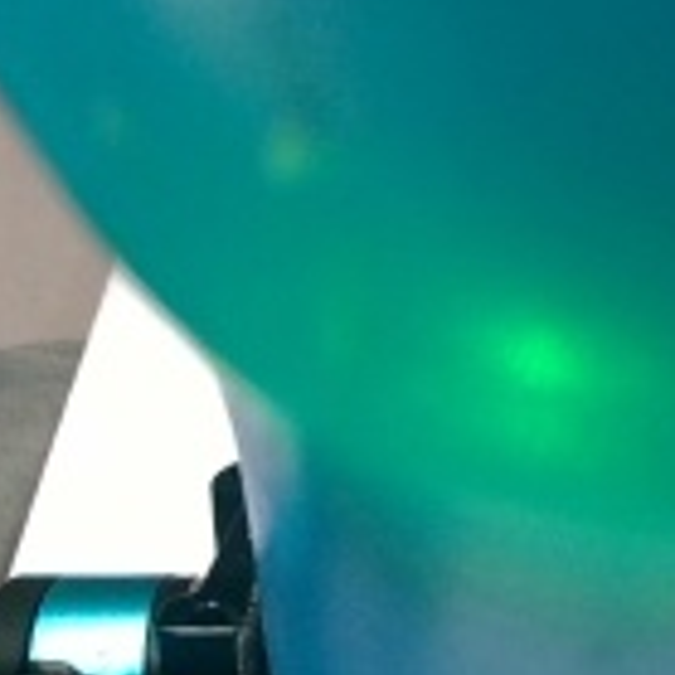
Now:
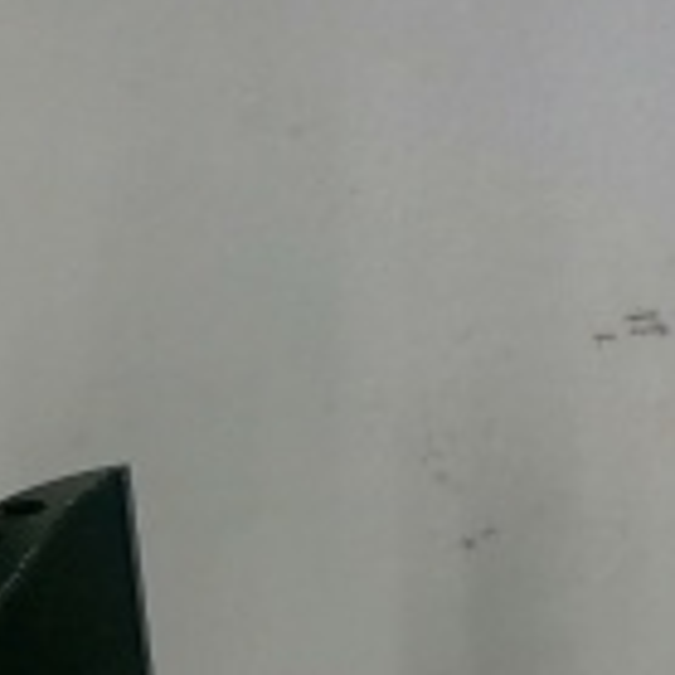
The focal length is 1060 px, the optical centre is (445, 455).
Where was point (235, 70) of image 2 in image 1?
hidden
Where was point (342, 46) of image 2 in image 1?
hidden
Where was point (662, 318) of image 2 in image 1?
out of view
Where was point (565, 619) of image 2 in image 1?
out of view
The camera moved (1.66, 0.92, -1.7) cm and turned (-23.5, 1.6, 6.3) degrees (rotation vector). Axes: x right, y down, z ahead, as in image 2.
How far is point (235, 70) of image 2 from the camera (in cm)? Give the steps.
Same point in image 1: hidden, so can't triangulate
Estimated depth ≈ 24.7 cm
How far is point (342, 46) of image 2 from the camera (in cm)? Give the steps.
Same point in image 1: hidden, so can't triangulate
Estimated depth ≈ 24.7 cm
